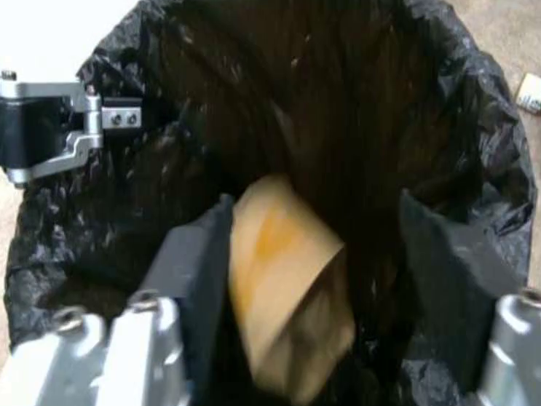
<question>Camera distance of the spot at column 521, row 30?
1) 44.9cm
2) 31.9cm
3) 63.2cm
4) 89.0cm</question>
<answer>4) 89.0cm</answer>
<question>Q: distance between the spot at column 521, row 30 and the spot at column 1, row 6?
1) 176.0cm
2) 113.4cm
3) 273.0cm
4) 73.1cm</question>
<answer>2) 113.4cm</answer>
<question>Please report the distance between the lens and the spot at column 1, row 6.
1) 107.3cm
2) 181.2cm
3) 63.5cm
4) 37.6cm</question>
<answer>3) 63.5cm</answer>
